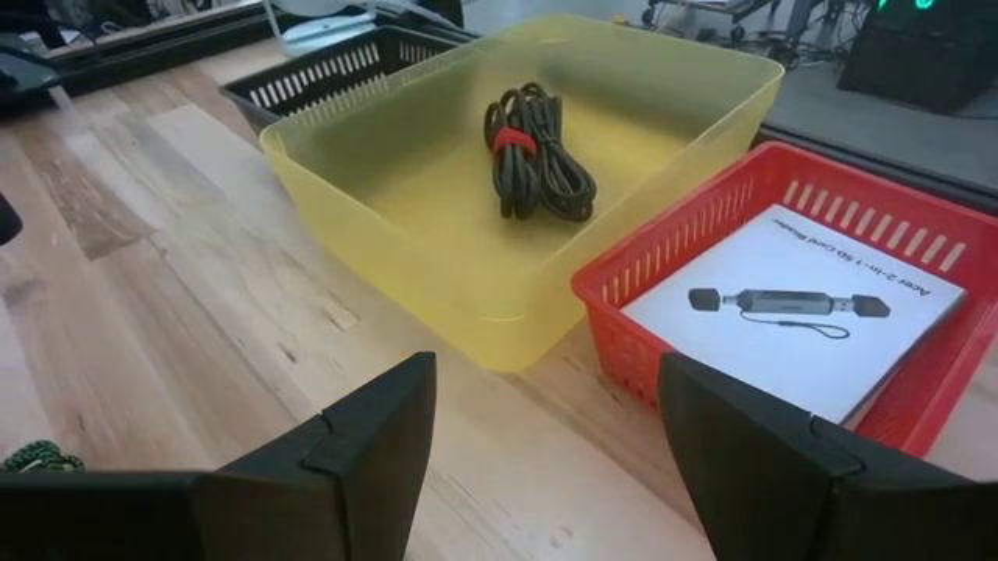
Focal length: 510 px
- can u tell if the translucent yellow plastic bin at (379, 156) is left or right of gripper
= left
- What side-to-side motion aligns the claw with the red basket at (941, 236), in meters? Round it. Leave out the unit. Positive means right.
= 0.18
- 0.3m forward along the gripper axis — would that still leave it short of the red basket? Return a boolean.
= False
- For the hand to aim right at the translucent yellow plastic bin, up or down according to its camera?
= up
